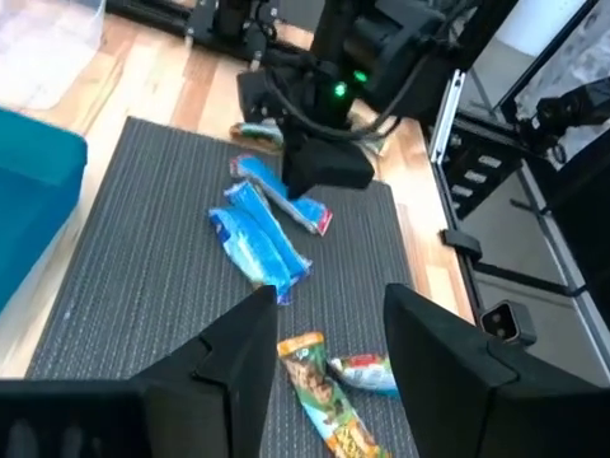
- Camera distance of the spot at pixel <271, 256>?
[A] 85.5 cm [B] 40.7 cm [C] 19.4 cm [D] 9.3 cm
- [B] 40.7 cm
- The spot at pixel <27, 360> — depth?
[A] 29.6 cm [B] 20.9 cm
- [A] 29.6 cm
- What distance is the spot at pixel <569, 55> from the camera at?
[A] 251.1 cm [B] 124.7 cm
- [A] 251.1 cm
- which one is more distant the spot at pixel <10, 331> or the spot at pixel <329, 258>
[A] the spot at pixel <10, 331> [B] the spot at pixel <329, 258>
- [B] the spot at pixel <329, 258>
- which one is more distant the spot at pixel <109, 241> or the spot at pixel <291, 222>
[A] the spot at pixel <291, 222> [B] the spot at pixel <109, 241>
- [A] the spot at pixel <291, 222>
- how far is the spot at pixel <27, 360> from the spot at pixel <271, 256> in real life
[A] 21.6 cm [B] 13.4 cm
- [A] 21.6 cm
